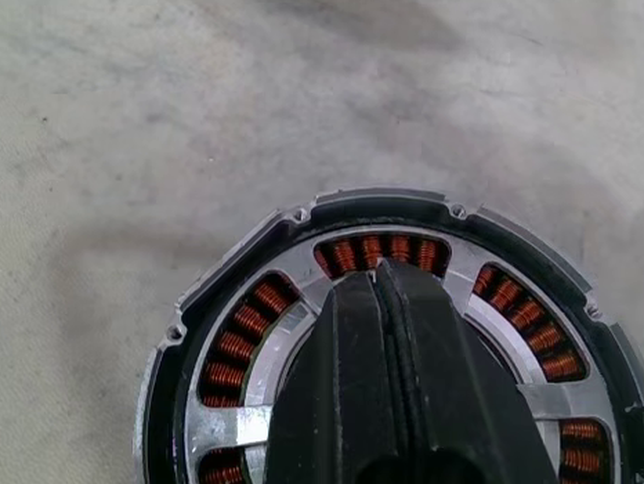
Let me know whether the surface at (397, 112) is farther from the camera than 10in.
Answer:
No.
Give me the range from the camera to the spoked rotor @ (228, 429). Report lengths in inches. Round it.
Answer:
Maybe 4in.
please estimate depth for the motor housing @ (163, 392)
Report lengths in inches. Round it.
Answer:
Estimated at 4in.
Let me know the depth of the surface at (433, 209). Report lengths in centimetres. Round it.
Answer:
Approximately 12cm.
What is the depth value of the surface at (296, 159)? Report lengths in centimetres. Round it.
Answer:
Estimated at 15cm.
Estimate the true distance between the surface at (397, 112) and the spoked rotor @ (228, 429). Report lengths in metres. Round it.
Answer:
Somewhere around 0.10m.
